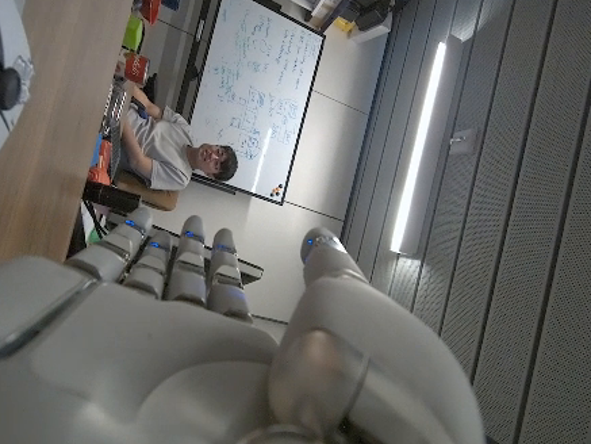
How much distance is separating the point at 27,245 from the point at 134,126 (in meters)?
1.370

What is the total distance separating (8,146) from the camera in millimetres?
211

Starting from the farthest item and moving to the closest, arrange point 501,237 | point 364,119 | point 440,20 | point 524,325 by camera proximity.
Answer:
point 364,119 > point 440,20 > point 501,237 > point 524,325

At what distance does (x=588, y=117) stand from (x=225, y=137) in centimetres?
173.3

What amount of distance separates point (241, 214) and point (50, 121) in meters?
2.019

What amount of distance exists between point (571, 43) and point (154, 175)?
1.946 meters

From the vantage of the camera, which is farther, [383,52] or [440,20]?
[383,52]

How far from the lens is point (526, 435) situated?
123.1 centimetres

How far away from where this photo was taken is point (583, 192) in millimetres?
1302

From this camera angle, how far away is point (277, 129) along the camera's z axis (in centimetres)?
215.0

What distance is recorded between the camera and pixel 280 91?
2.150 m

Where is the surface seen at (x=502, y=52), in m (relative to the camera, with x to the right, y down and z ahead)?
(1.044, -0.807, 1.759)

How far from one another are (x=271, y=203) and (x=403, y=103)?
1.176 metres

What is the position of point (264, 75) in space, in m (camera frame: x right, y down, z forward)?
(-0.230, -0.941, 2.101)

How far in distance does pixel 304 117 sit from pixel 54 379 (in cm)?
230.5

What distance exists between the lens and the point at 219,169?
1700 mm

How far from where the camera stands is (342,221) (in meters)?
2.615

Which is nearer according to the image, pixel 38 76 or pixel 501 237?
pixel 38 76

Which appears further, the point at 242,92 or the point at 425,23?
the point at 425,23

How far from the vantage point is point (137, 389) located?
49 millimetres

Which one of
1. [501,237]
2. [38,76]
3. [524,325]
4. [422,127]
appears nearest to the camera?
[38,76]

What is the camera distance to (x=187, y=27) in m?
1.944

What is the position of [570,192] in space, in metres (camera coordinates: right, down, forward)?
(1.034, -0.100, 1.336)
